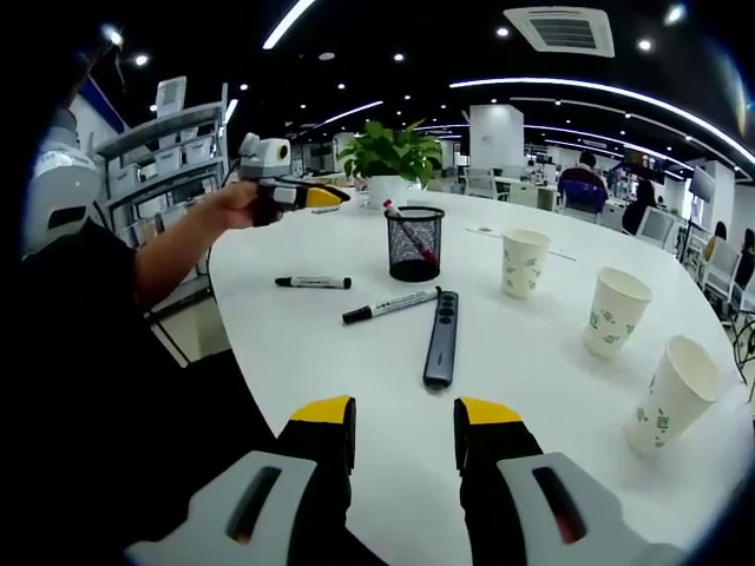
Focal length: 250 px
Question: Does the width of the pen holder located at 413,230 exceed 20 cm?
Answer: no

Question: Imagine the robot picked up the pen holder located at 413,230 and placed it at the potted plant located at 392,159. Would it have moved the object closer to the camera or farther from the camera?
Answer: farther

